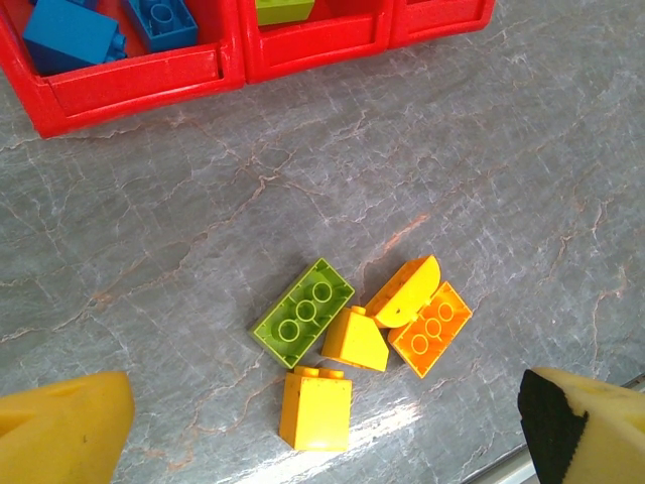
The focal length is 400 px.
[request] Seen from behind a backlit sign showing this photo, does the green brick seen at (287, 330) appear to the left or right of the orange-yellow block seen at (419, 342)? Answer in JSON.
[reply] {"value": "right"}
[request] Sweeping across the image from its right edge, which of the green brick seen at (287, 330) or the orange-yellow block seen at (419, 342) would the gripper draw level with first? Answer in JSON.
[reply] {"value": "the orange-yellow block"}
